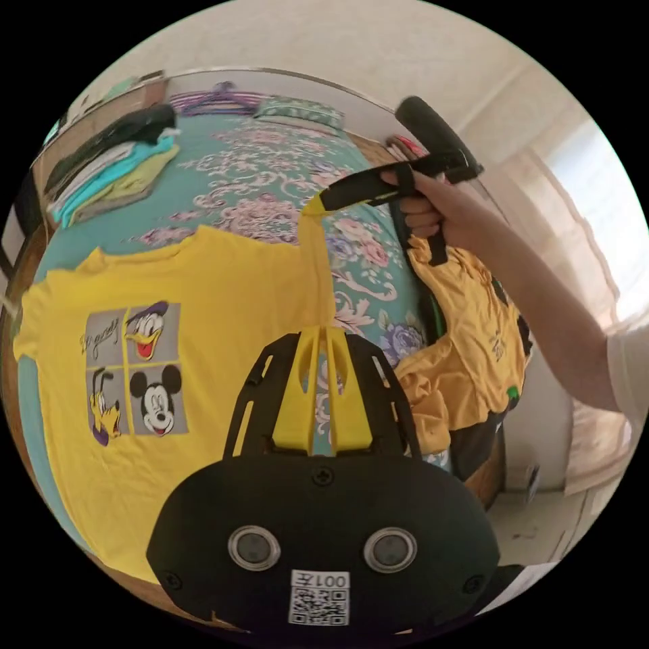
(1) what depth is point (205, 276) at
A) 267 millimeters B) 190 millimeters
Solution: A
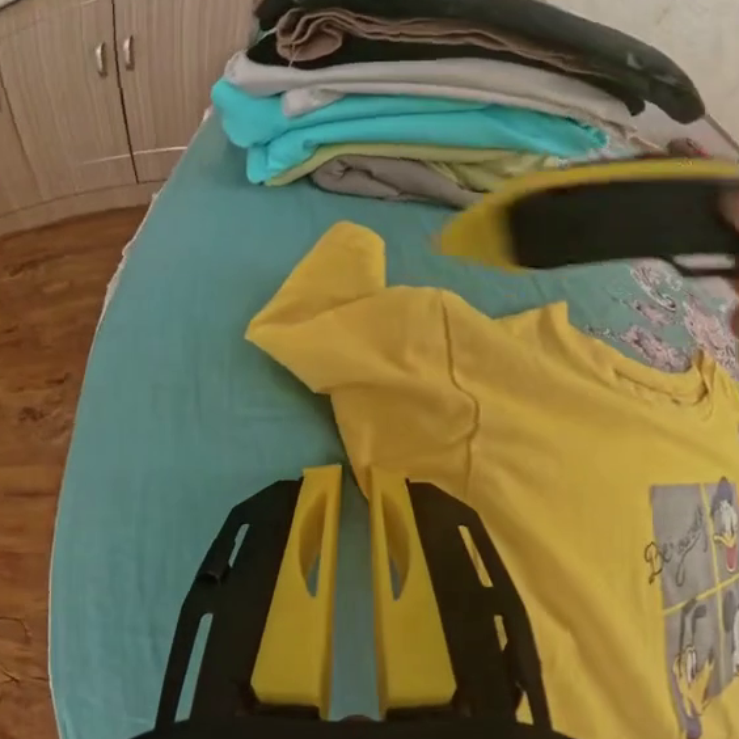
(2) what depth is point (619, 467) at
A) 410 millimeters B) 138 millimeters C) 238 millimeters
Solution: C
